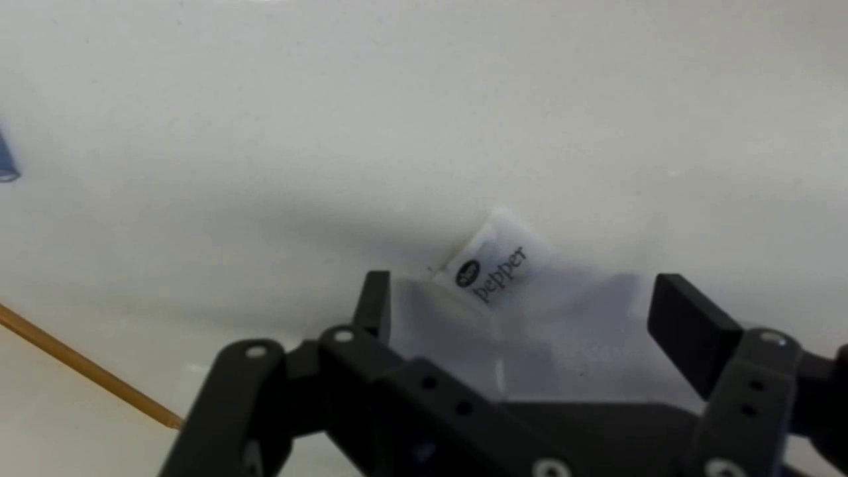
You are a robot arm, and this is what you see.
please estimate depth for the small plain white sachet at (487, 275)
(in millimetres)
180 mm
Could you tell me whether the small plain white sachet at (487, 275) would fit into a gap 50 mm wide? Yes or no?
yes
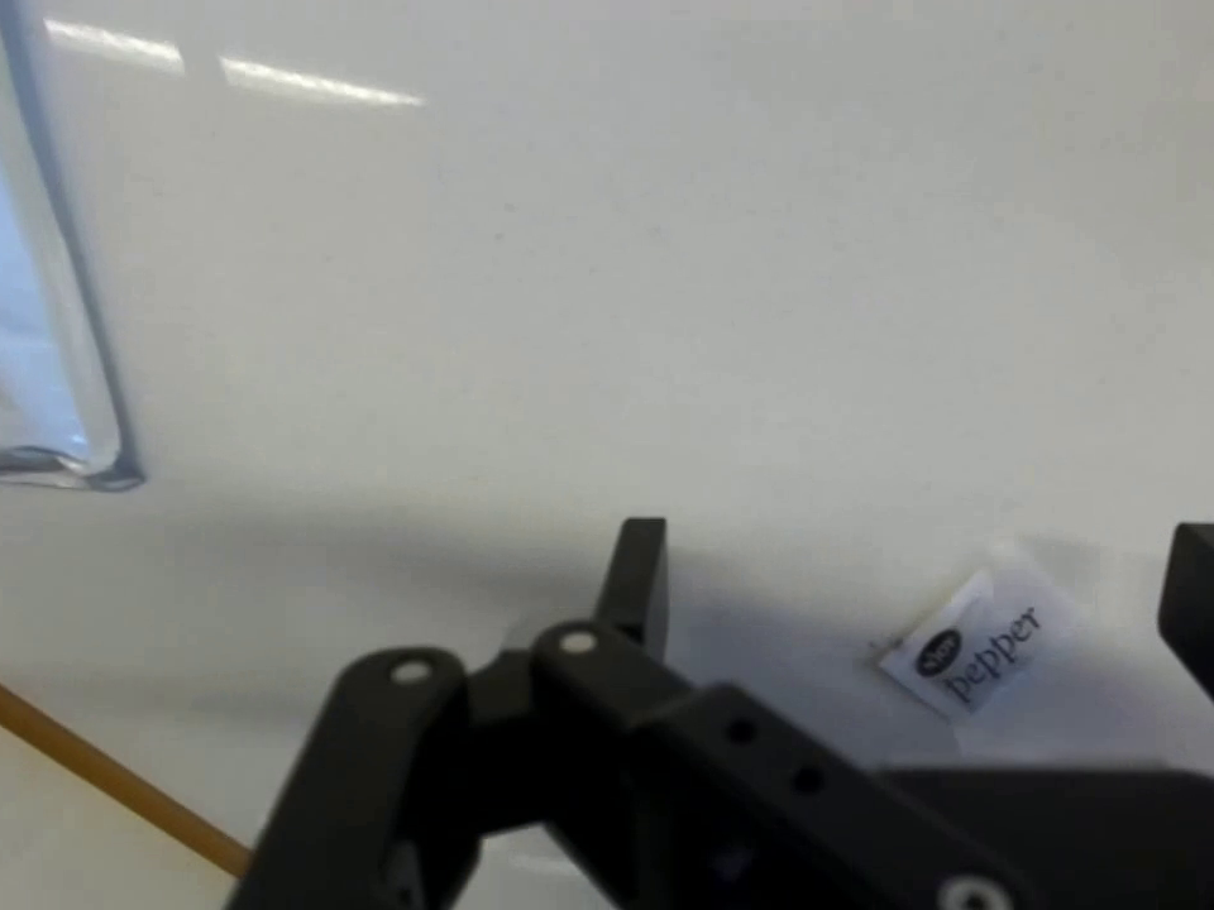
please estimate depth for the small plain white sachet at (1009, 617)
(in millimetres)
196 mm
